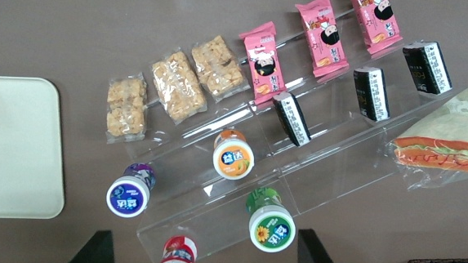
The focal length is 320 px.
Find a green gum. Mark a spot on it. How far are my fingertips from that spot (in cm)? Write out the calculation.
Where the fingertips would meet: pixel (208, 232), depth: about 15.5 cm
Green gum: pixel (270, 225), depth: about 37.3 cm
Forward = object depth - fingertip depth = 37.3 - 15.5 = 21.8 cm
Right of the fingertips: about 6.0 cm
Down from the fingertips: about 6.6 cm
Total distance = sqrt(forward^2 + right^2 + down^2) = sqrt(21.8^2 + 6.0^2 + 6.6^2) = 23.6 cm
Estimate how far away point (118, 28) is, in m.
0.550
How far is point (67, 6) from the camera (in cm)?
54.1
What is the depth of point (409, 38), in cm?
56.9
